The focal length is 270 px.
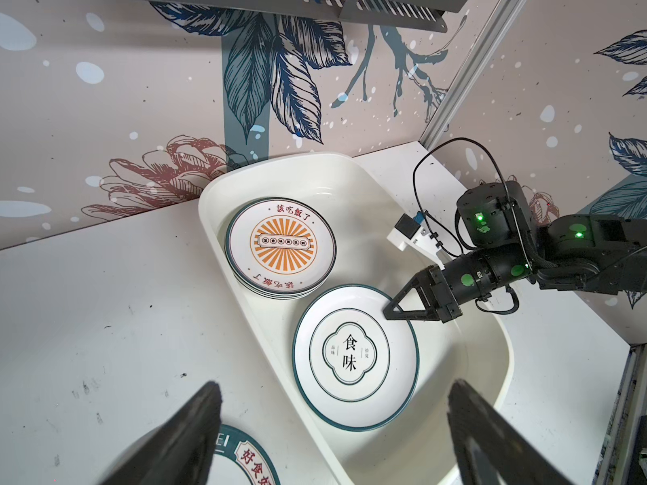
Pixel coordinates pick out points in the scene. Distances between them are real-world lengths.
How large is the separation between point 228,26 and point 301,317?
0.39 metres

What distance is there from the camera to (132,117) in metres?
0.37

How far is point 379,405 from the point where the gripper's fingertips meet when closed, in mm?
340

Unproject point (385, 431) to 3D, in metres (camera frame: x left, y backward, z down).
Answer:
(-0.084, -0.368, 0.236)

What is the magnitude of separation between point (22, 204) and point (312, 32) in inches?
18.20

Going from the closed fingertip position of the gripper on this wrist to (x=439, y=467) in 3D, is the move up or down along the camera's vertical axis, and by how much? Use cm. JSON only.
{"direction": "down", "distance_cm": 18.0}

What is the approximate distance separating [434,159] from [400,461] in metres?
0.72

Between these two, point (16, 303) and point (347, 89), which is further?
point (347, 89)

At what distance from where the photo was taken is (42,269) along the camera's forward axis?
0.38 m

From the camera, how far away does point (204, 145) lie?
0.46 meters

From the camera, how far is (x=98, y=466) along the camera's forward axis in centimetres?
29.0

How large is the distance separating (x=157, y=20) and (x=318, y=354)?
439 millimetres

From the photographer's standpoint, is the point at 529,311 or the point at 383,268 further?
the point at 529,311

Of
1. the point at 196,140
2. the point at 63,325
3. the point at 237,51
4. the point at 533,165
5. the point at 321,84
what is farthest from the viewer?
the point at 533,165

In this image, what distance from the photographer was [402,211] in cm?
49.6

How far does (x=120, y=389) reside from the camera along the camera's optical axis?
1.076ft

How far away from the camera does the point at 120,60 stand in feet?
1.06

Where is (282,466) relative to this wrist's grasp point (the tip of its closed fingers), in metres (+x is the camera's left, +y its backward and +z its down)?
(0.050, -0.229, 0.194)

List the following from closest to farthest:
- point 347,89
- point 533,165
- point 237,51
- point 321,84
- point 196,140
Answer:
1. point 237,51
2. point 196,140
3. point 321,84
4. point 347,89
5. point 533,165

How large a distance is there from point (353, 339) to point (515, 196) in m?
0.28

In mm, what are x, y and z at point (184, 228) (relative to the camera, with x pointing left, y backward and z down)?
(230, -465, -23)

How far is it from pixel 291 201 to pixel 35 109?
13.04 inches

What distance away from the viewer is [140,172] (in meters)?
0.43

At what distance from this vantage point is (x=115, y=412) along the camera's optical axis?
316 mm

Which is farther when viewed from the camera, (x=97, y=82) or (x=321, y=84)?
(x=321, y=84)

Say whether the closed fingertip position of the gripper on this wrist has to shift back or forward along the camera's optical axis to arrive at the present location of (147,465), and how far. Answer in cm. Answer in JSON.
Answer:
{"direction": "back", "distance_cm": 3.1}

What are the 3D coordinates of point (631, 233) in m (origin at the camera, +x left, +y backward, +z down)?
(-0.327, -0.276, -0.009)
